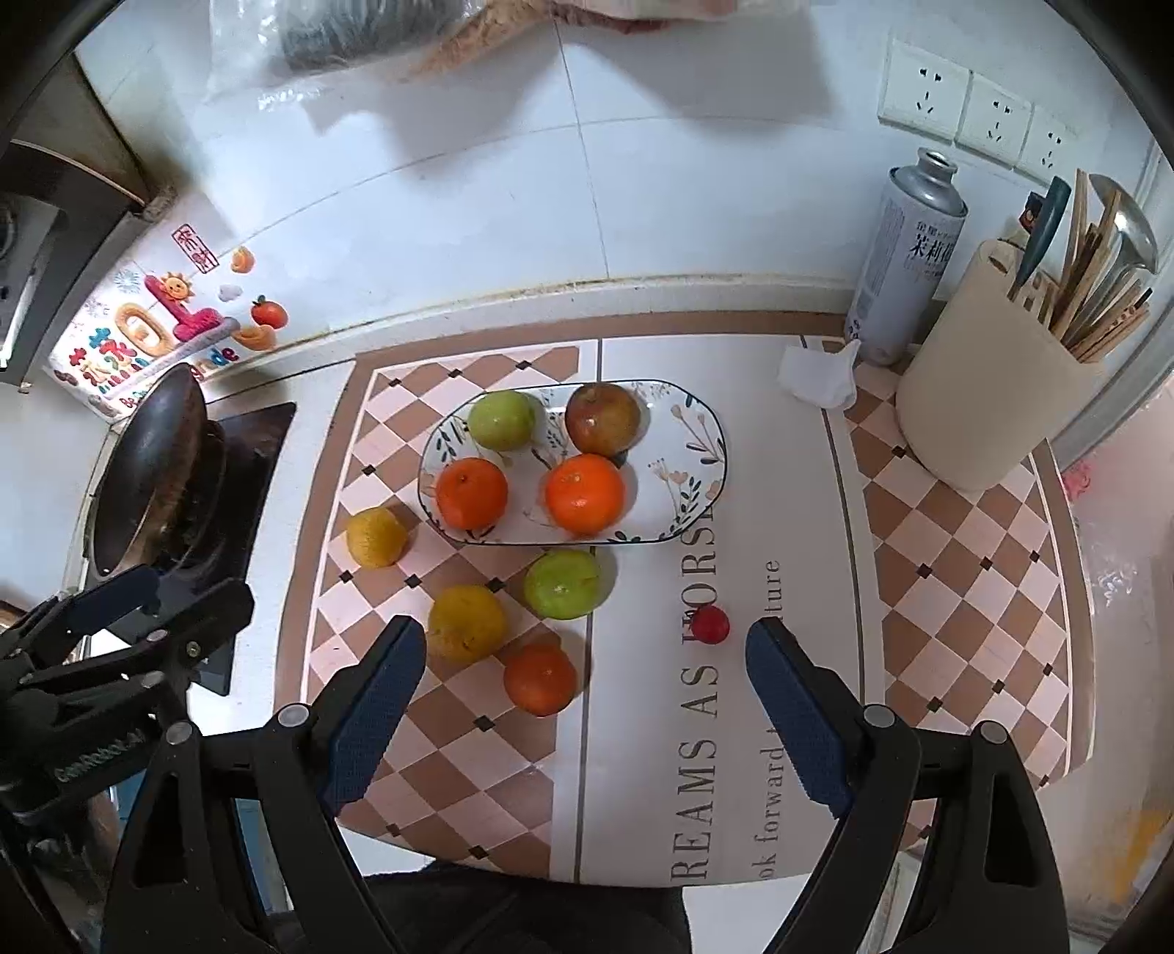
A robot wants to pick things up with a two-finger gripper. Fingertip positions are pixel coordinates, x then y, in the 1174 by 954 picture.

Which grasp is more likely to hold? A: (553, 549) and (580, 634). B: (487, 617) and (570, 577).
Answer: A

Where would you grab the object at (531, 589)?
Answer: [[525, 609], [610, 567]]

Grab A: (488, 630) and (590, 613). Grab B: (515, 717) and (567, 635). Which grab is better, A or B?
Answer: B

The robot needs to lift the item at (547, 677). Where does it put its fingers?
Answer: [[542, 730], [550, 633]]

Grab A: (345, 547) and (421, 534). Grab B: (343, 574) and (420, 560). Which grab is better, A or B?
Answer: A

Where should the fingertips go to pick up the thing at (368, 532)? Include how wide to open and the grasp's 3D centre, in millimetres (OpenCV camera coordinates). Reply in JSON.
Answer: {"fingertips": [[362, 578], [401, 507]], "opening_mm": 78, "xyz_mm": [-189, 41, 394]}

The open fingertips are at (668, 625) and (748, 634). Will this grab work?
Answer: Yes

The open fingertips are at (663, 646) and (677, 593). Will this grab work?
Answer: No

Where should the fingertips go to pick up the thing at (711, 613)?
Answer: [[682, 608], [734, 647]]

